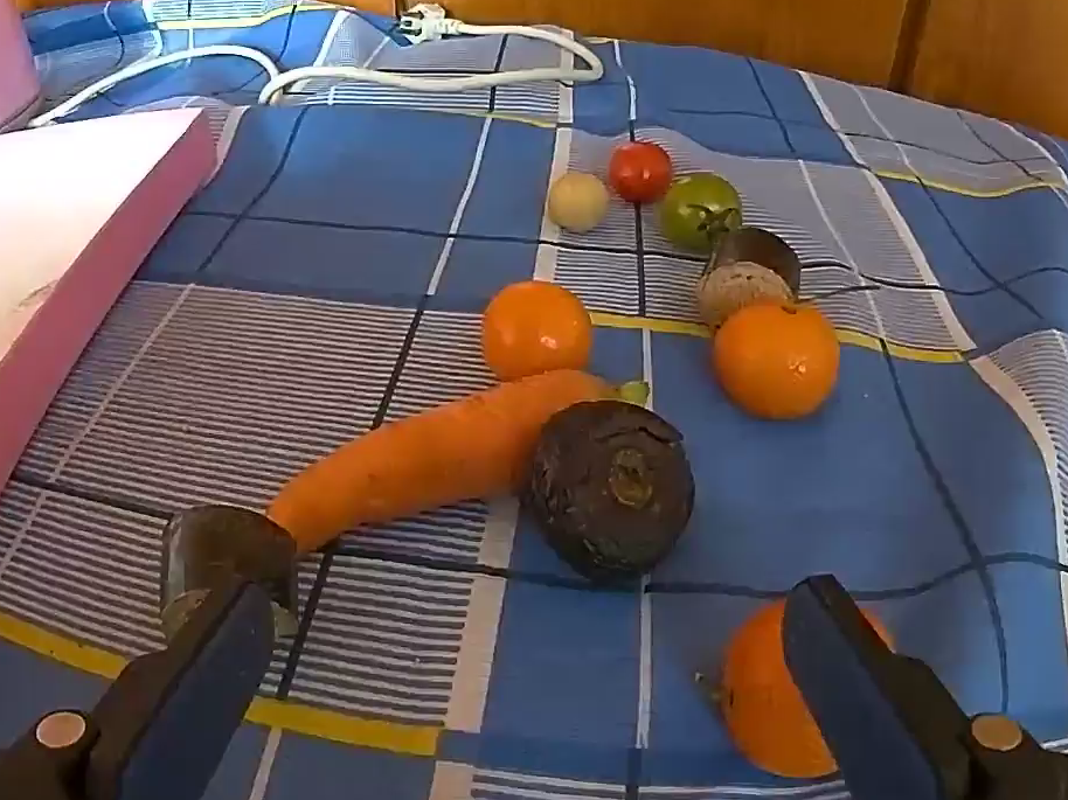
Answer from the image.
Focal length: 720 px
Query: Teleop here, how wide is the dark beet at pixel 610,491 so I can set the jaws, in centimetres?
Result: 4.0
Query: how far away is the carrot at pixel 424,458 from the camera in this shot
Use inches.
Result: 6.8
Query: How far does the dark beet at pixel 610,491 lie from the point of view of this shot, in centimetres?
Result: 16.2
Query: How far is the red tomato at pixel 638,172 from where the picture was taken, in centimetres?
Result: 30.8
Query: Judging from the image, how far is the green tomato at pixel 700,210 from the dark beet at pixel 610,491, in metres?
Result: 0.153
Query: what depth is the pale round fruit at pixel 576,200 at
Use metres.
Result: 0.289
